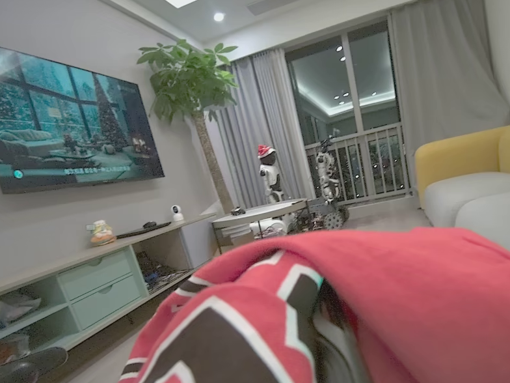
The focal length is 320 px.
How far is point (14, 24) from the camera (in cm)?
175.7
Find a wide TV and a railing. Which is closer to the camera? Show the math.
Wide TV: at (60, 113), depth ~ 183.2 cm
Railing: at (373, 172), depth ~ 382.4 cm
Comparison: 183.2 < 382.4
Answer: wide TV
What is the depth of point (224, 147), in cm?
372.5
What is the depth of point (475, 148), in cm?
251.4
